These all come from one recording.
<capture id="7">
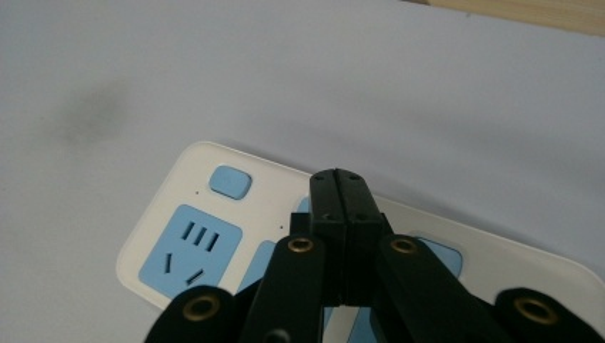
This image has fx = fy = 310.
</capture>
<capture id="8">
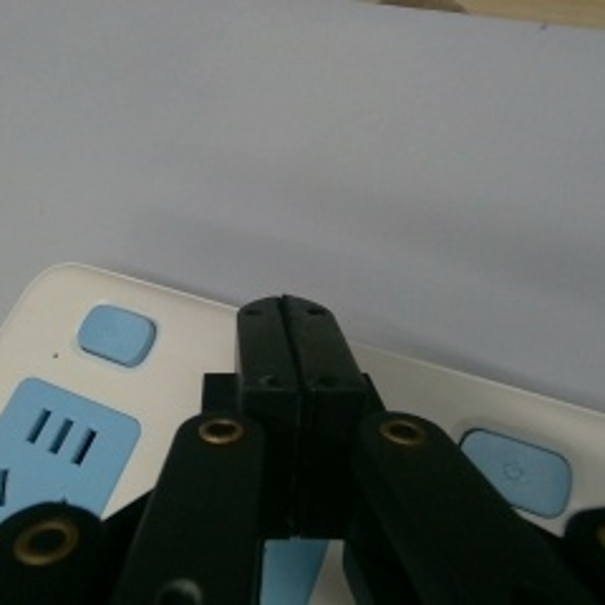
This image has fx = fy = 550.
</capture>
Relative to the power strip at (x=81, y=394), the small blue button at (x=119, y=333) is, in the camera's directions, 0.3 inches right, 0.5 inches up and 0.2 inches forward.
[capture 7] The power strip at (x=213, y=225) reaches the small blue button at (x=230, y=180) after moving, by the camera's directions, 0.2 inches right, 0.7 inches up and 0.3 inches forward.
